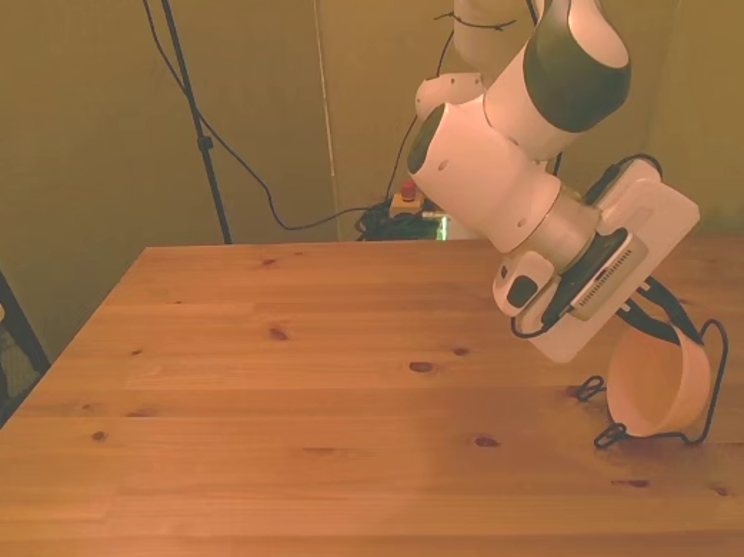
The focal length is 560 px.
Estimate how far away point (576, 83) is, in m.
0.464
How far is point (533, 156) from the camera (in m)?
0.541
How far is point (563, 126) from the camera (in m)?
0.499
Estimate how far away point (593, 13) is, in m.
0.497
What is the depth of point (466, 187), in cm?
49.6
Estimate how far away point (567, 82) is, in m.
0.465
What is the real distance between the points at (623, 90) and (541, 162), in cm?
9.8
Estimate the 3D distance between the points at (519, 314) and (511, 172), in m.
0.136
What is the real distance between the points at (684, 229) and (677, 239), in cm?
1.1
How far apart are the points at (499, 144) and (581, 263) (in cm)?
13.3
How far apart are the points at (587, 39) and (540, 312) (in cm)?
24.4
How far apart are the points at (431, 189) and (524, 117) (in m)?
0.105
